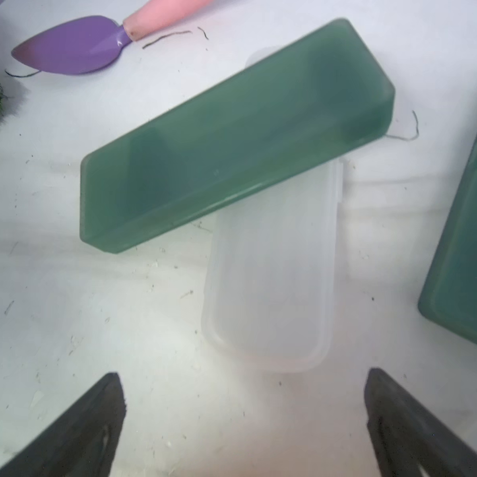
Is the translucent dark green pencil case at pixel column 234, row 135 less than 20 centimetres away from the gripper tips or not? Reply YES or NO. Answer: YES
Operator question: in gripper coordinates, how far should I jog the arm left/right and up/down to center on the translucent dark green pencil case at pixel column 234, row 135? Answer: left: 0.4 centimetres; up: 6.6 centimetres
